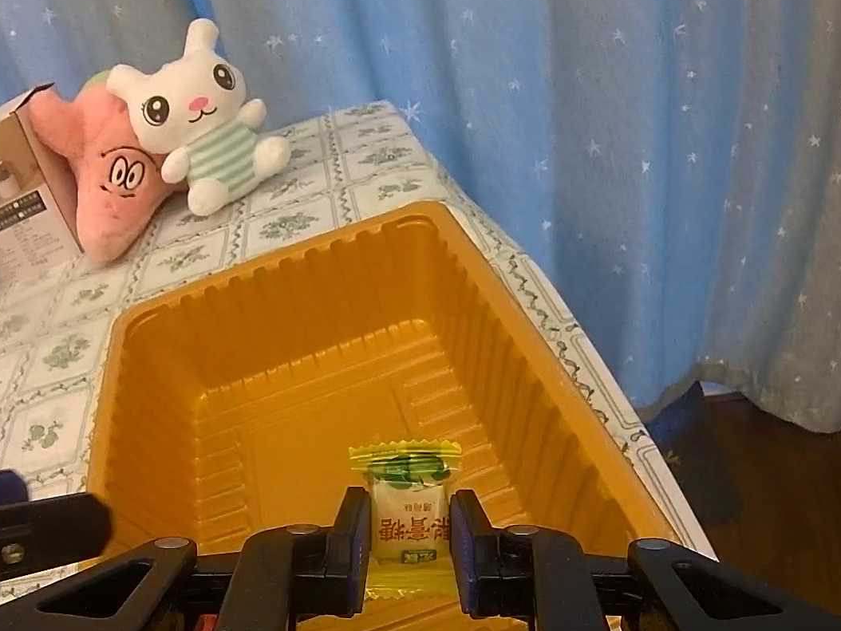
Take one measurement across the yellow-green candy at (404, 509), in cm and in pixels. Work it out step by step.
Real size: about 4.0 cm
Edges: (403, 598), (405, 441)
Apparent size = sqrt((405 - 403)^2 + (598 - 441)^2) = 157 px
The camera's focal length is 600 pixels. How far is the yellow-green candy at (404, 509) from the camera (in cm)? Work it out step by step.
Depth = focal length * real size / apparent size = 600 * 4.0 / 157 = 15.3 cm
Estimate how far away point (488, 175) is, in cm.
85.1
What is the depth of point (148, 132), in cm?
51.1
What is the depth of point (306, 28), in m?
0.654
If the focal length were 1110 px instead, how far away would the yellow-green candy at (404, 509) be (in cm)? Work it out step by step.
Depth = focal length * real size / apparent size = 1110 * 4.0 / 157 = 28.3 cm
